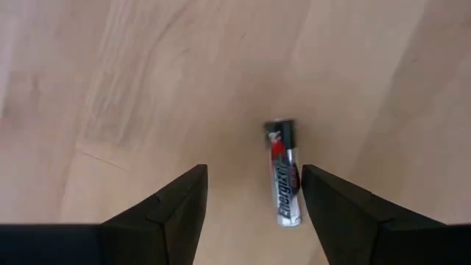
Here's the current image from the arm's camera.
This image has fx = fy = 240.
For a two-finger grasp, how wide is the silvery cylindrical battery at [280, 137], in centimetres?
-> 1.2 cm.
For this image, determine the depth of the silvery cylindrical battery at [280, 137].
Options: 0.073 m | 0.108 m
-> 0.108 m
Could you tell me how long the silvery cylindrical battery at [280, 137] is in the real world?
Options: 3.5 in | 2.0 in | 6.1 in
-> 2.0 in
